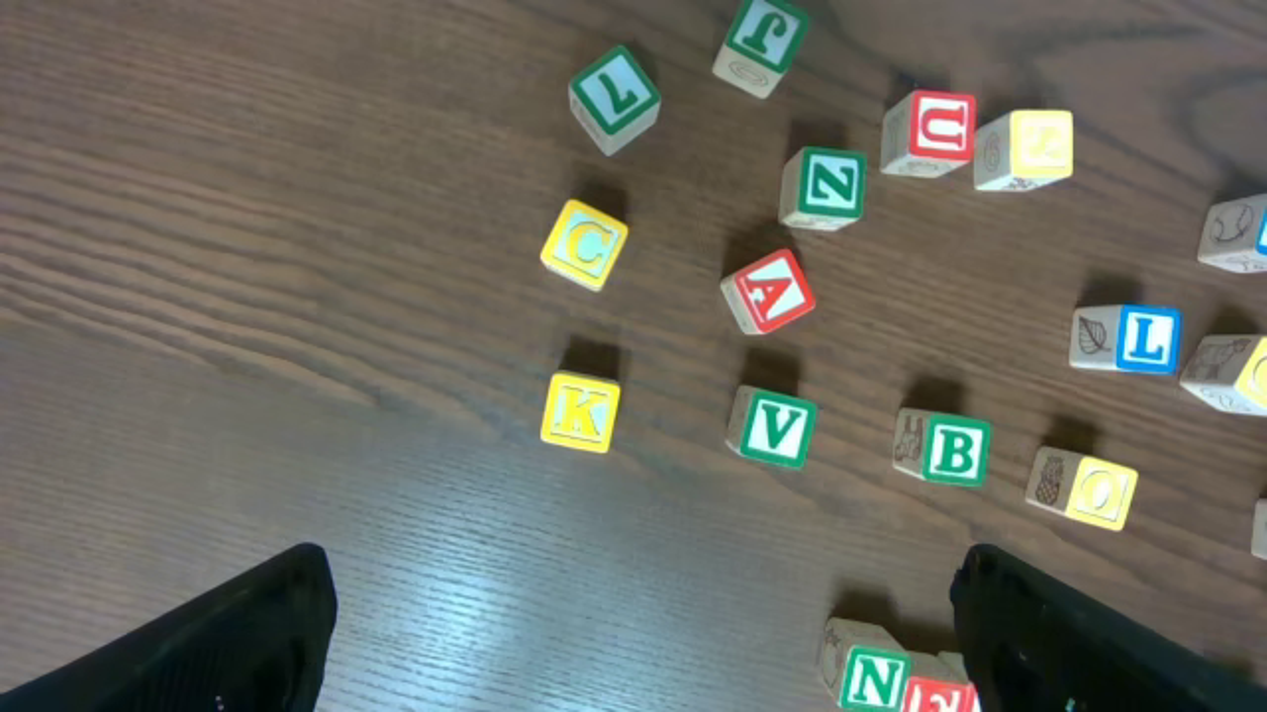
Suppose a robot must pull the red-lettered cube at (931, 121), not push it, so it ends up further off-centre in the image. Which side of the red-lettered cube at (931, 121) should the gripper hold, left or right? right
Which of the two gets the smaller horizontal pixel coordinate, the red-lettered cube at (931, 121) or the small wooden cube at (614, 95)? the small wooden cube
If this photo were flipped upside down, would the small wooden cube at (614, 95) appear above the yellow block at (586, 236)? no
